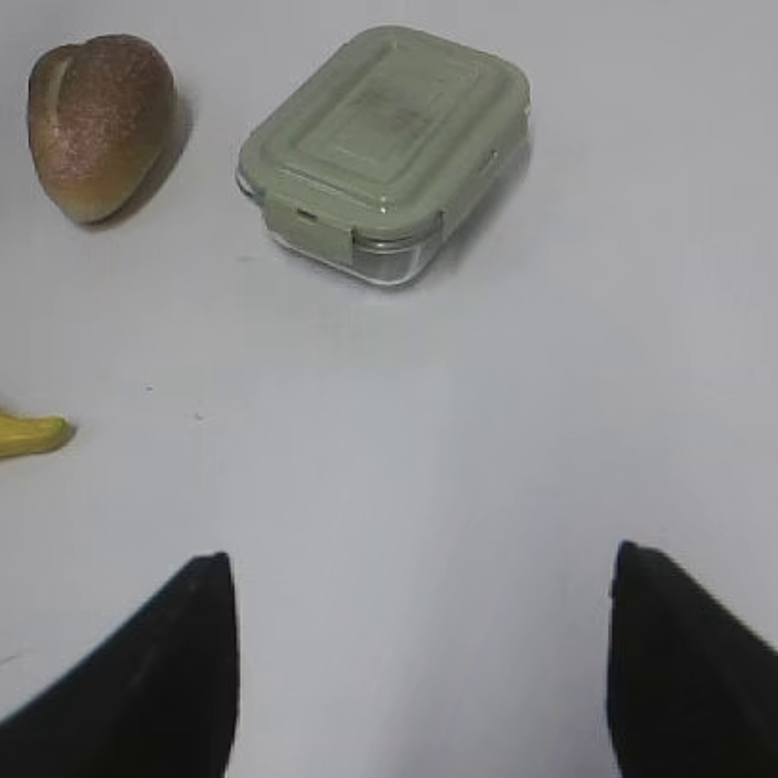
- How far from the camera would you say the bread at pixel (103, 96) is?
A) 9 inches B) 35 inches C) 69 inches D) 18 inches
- D) 18 inches
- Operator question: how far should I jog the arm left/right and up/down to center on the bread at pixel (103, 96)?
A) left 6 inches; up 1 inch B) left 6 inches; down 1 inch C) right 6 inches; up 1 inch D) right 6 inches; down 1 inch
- A) left 6 inches; up 1 inch
